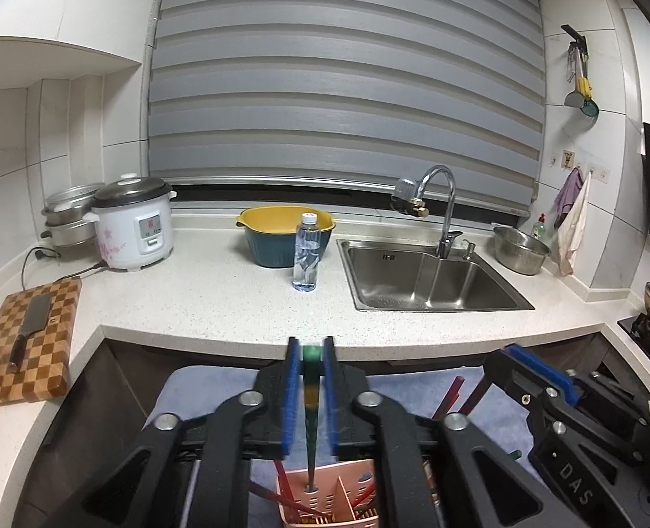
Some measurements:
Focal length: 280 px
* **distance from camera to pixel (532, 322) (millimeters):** 611
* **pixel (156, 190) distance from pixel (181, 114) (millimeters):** 404
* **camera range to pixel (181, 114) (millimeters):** 819
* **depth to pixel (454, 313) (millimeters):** 629
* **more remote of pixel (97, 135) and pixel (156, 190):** pixel (97, 135)
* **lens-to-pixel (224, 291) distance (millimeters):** 623
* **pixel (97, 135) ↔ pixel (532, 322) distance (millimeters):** 1604
